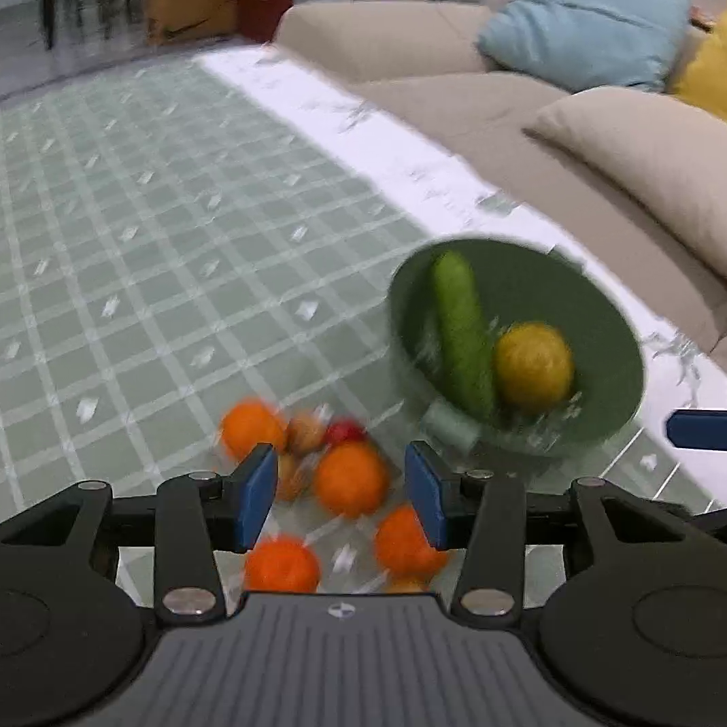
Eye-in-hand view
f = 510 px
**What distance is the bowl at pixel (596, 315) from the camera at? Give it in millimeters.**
366 millimeters.

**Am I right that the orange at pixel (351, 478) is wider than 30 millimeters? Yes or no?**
Yes.

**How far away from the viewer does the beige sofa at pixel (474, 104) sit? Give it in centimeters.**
77.7 centimeters.

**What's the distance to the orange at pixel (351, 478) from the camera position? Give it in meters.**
0.290 meters.

